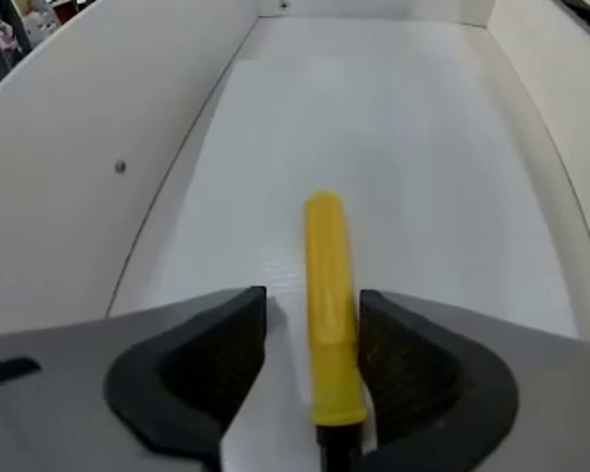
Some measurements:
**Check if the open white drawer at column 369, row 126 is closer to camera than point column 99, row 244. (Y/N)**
N

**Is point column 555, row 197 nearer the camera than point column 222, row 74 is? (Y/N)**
Y

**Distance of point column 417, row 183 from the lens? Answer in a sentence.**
It's 5.6 inches away.

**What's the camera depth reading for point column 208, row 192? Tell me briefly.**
Estimated at 6.2 inches.

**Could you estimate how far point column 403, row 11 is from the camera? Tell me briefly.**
Maybe 8.3 inches.

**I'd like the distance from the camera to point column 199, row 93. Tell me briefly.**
7.7 inches, roughly.

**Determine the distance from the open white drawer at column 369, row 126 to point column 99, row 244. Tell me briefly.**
Somewhere around 7.0 inches.

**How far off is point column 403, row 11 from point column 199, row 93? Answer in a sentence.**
It comes to 9.3 inches.

